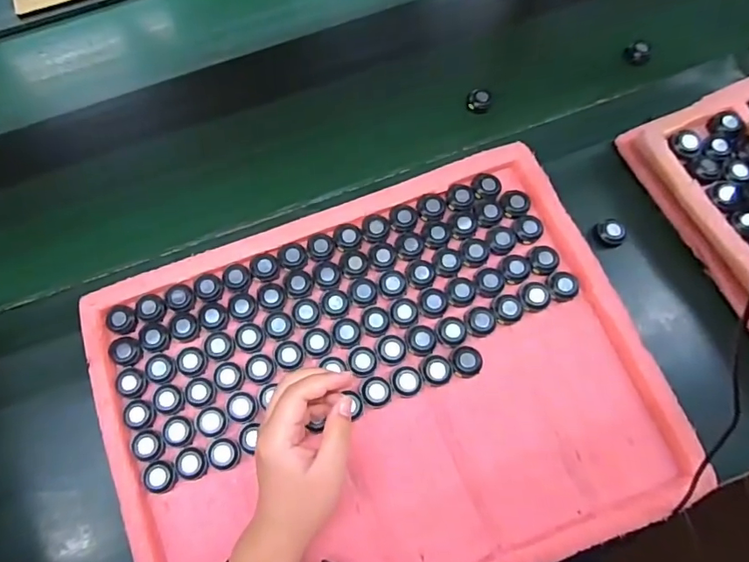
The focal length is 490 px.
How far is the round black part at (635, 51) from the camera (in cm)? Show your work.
Edges: (622, 52), (651, 52)
Physical span ≈ 3.5 cm
Span in the image = 651 - 622 = 29 px
Distance = focal length · physical span / span in the image = 490 · 3.5 / 29 = 59.1 cm
